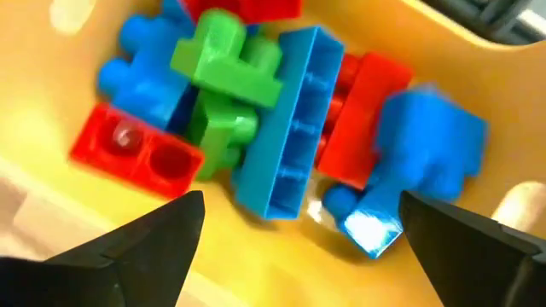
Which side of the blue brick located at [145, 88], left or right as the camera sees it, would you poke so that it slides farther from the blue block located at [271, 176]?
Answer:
right
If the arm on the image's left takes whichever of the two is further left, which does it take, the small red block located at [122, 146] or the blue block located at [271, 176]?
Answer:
the small red block
